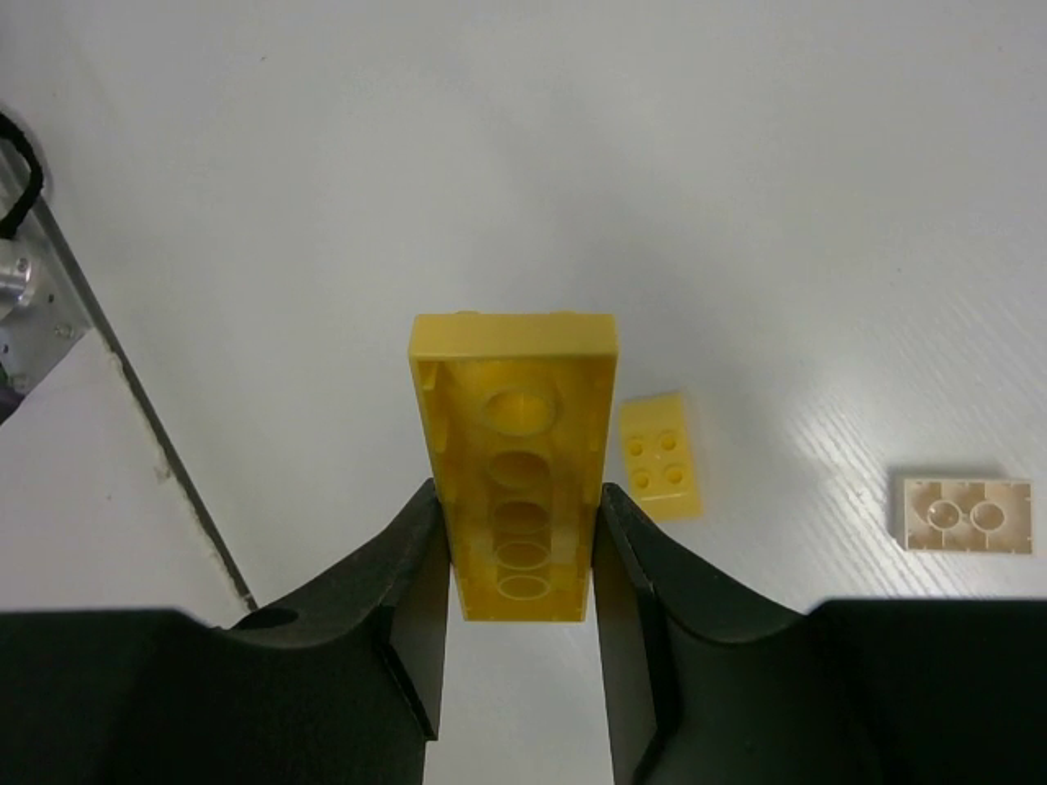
After mirroring the image left-to-right, would the tan brick located at (x=962, y=512) sit to the right or left of the long yellow brick located at (x=516, y=458)?
a: right
b: left
=> b
For an arm entering from the right edge of the camera's view, which of the long yellow brick located at (x=516, y=458) or the tan brick located at (x=962, y=512) is first in line?
a: the long yellow brick
b: the tan brick
=> b
Suppose a laser rangefinder on the camera measures both. Which reflection returns sooner, the long yellow brick located at (x=516, y=458) or the small yellow brick located at (x=663, y=455)?
a: the small yellow brick
b: the long yellow brick
=> b
If the long yellow brick located at (x=516, y=458) were perfectly sharp in this shot, would any blur on the tan brick located at (x=962, y=512) come from it being behind the focus or in front of the focus?
a: in front of the focus
b: behind the focus
=> b
